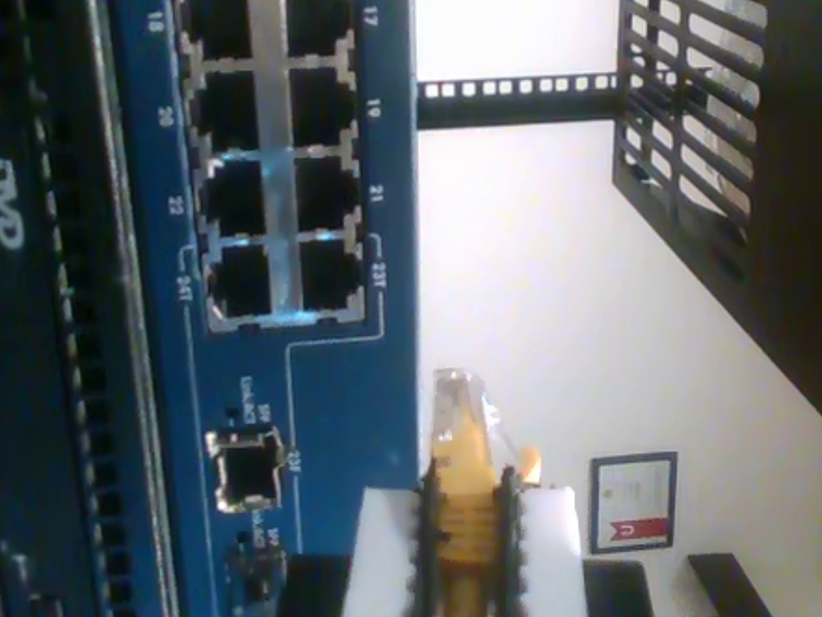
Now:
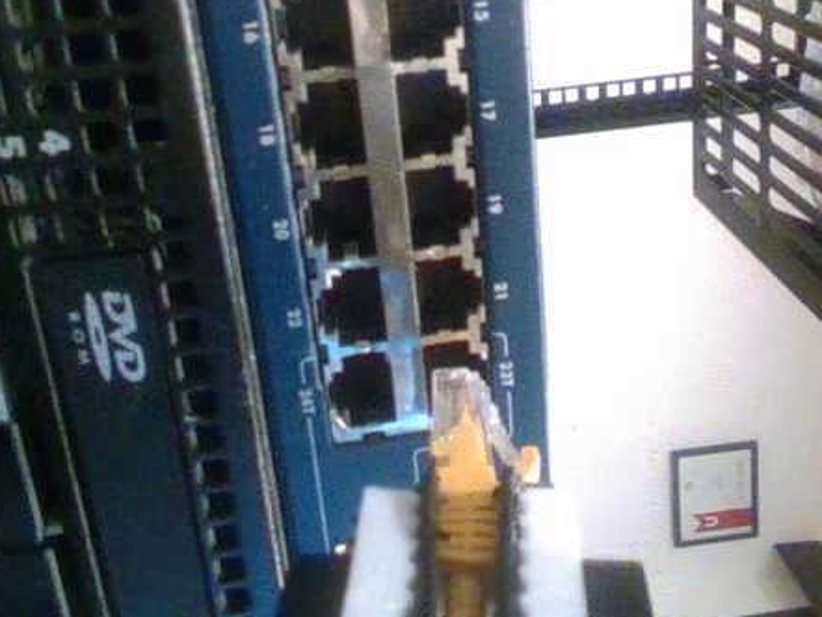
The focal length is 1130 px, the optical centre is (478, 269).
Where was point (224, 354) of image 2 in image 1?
[102, 228]
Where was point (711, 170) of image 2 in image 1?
[630, 159]
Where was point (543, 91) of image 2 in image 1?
[477, 81]
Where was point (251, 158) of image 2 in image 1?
[140, 43]
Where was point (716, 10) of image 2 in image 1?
[643, 3]
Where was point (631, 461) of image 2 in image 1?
[552, 466]
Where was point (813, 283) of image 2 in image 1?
[715, 267]
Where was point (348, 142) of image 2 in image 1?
[235, 36]
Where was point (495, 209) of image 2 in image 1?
[374, 112]
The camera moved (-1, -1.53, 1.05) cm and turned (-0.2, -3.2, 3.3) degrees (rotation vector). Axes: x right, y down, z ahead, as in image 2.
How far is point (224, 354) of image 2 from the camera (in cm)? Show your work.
Same point in image 1: (102, 228)
Lens distortion: small
Corrected for the turn = (102, 228) rotated by (0.2, 3.2, -3.3) degrees = (169, 244)
Shift in y = 244 - 354 = -110 px
Pixels from centre = 244 - 269 = -25 px
Depth = (focal length * move down - pixels from centre * move ahead) / shift = (1130 * (-1.53) - (-25) * 1.05) / (-110) = (-1728.9 - (-26.25)) / (-110) = -1702.65 / (-110) = 15.5 cm
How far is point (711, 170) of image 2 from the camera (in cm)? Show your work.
Same point in image 1: (630, 159)
Lens distortion: small
Corrected for the turn = (630, 159) rotated by (0.2, 3.2, -3.3) degrees = (688, 144)
Shift in y = 144 - 170 = -26 px
Pixels from centre = 144 - 269 = -125 px
Depth = (focal length * move down - pixels from centre * move ahead) / shift = (1130 * (-1.53) - (-125) * 1.05) / (-26) = (-1728.9 - (-131.25)) / (-26) = -1597.65 / (-26) = 61.4 cm
